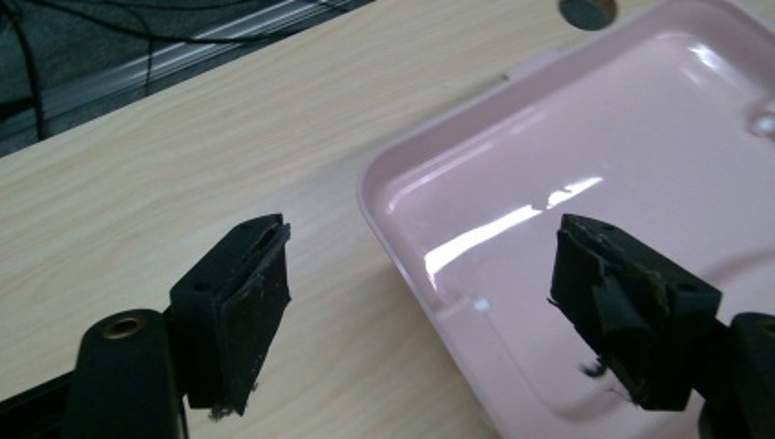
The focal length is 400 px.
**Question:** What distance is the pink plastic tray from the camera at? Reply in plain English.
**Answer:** From the viewpoint of this photo, the pink plastic tray is 29.7 cm away.

